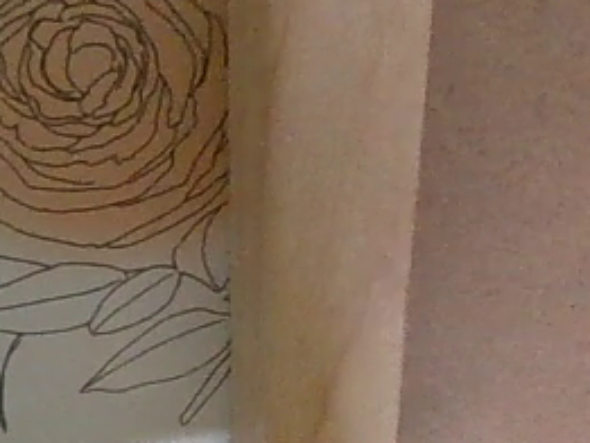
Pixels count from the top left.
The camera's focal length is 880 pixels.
what is distance between the surface at (337, 342) and the surface at (206, 423)
[mm] Just the number. 25
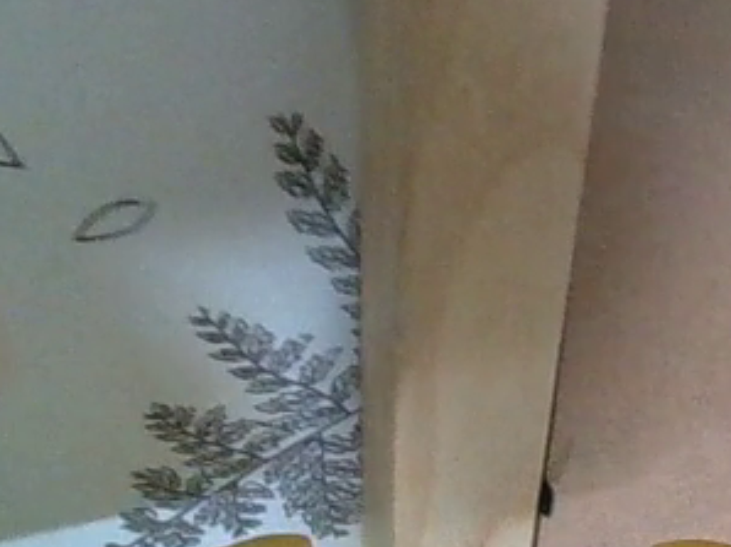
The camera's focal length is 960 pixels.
what is distance between the surface at (74, 398) and the surface at (40, 52)
[mm] Just the number. 34
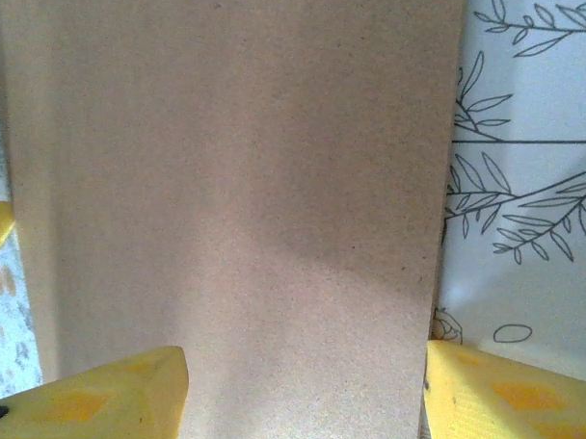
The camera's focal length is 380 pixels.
what is distance between the surface at (502, 24) and the surface at (169, 315)
[mm] Just the number. 163
